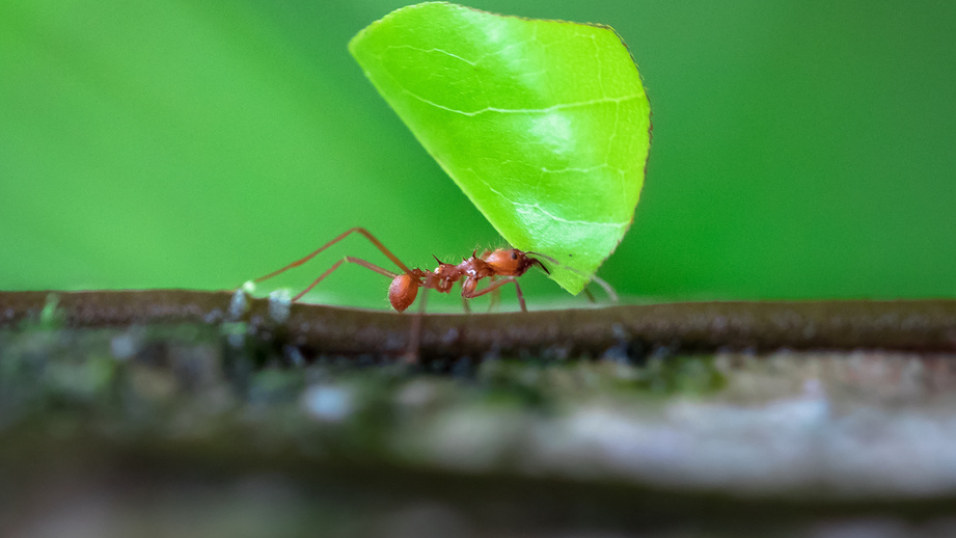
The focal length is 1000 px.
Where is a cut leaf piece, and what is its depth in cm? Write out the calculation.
Pixel: (521, 122)
Endpoints: (393, 12), (630, 219)
Size in pixels = √((630 − 393)² + (219 − 12)²) = 315 px
Actual size ≈ 1.7 cm
Distance = focal length × actual size ÷ size in pixels = 1000 × 1.7 ÷ 315 = 5.4 cm
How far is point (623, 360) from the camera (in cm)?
3.9
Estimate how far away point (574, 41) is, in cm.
5.0
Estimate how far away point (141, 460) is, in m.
0.030
